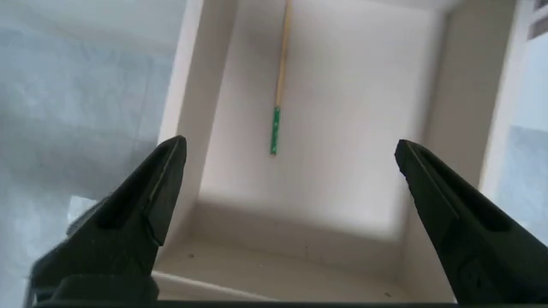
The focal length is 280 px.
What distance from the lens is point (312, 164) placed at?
0.447 metres

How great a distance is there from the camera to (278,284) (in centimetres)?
36.1

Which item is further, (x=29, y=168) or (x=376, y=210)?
(x=29, y=168)

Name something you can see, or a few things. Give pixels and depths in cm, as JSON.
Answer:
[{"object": "drawer", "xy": [196, 94], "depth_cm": 34.8}, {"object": "chopstick", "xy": [280, 85], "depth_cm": 44.1}]

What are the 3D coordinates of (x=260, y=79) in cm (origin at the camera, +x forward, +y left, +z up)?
(44.4, 1.9, 11.8)

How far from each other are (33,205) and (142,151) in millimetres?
395

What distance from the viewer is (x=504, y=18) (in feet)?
0.954

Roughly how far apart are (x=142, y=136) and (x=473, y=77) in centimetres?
78.5

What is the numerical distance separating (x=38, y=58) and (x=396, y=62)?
99.0cm

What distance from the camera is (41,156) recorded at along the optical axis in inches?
33.00

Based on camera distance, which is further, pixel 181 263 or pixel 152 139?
pixel 152 139

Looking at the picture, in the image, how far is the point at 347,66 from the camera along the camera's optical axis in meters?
0.433

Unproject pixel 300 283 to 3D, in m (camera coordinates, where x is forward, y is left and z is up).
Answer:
(0.371, -0.038, -0.173)

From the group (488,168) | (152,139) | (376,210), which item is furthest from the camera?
(152,139)

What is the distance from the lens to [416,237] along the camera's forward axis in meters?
0.393

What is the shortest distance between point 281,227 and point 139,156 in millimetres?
555

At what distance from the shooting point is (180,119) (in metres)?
0.315

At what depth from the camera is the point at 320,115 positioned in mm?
444
